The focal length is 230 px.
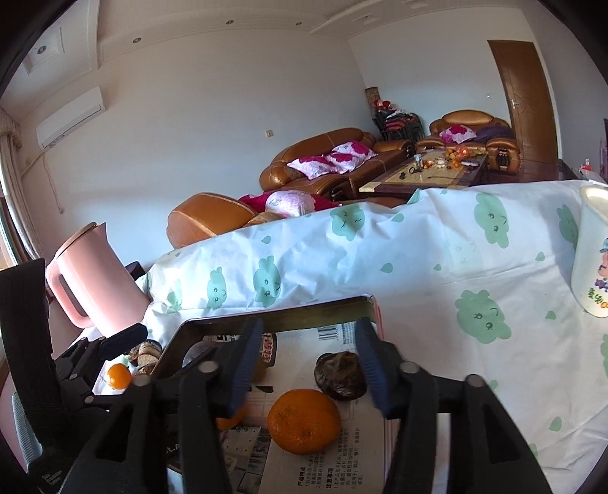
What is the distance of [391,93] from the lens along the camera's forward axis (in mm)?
3286

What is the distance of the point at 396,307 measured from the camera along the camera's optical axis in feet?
0.690

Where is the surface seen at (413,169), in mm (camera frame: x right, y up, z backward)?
(843, 731, -1605)

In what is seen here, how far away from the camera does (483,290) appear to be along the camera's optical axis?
177 millimetres

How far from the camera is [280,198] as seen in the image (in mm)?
1374

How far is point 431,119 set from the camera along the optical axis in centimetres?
309.2

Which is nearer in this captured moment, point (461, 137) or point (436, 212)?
point (436, 212)

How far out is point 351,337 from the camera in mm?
194

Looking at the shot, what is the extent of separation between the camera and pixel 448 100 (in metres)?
2.661

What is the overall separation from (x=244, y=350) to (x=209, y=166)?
102.67 inches

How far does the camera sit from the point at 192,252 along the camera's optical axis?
37.3cm

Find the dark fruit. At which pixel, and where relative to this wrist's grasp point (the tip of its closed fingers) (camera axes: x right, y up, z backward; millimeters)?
(340, 375), offset (22, -42, -17)

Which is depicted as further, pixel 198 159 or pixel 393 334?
pixel 198 159

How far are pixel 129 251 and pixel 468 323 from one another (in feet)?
8.321

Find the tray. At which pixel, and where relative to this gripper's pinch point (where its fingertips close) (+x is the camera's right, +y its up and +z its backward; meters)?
(274,317), offset (-0.030, -0.013, -0.073)

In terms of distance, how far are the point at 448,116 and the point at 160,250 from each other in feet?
14.353

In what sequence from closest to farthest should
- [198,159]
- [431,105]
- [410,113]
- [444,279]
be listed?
[444,279] → [198,159] → [431,105] → [410,113]

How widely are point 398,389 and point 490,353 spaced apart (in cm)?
12.4

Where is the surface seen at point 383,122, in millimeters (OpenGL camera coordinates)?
(1334, 2431, -3385)
